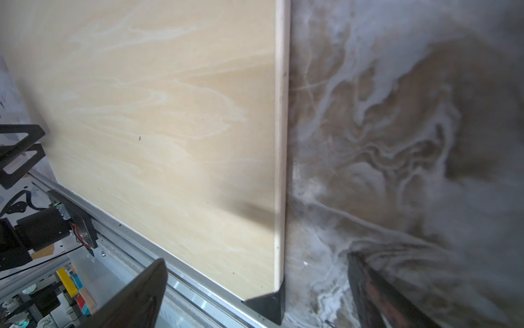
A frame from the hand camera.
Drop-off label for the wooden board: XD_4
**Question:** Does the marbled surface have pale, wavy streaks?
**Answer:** Yes, it does.

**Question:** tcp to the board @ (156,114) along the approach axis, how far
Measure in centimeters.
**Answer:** It's 6.6 cm.

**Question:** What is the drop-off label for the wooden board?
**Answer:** XD_4

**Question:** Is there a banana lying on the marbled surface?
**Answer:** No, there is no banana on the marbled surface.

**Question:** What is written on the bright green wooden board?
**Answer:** The wooden board is a light tan colour, not bright green, and no writing can be seen on it.

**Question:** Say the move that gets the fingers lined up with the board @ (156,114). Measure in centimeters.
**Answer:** 7.3 cm left and 5.9 cm up to line up with the board @ (156,114).

